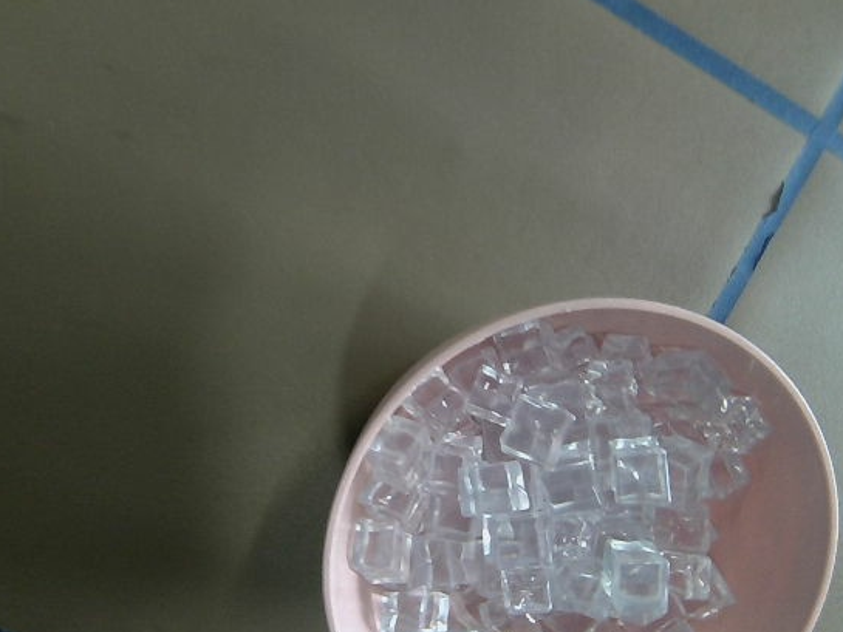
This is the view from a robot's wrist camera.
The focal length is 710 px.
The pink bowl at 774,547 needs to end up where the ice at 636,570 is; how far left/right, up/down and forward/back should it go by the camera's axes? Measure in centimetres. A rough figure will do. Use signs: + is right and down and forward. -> -7, 0, -3
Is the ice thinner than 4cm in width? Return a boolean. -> True
